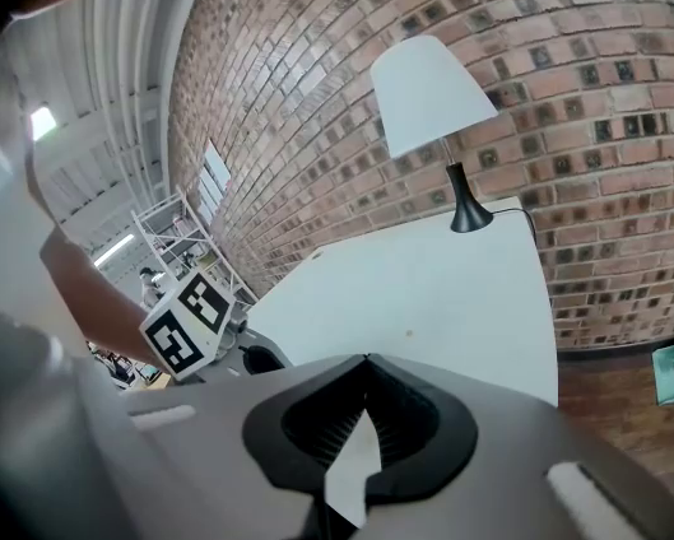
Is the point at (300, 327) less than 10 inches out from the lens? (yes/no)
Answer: No
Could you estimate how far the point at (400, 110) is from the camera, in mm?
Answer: 245 millimetres
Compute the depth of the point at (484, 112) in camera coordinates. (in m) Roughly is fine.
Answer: 0.18 metres
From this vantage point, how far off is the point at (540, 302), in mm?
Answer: 138 millimetres
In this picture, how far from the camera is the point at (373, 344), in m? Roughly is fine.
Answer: 0.25 metres
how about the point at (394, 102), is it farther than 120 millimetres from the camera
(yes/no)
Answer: Yes
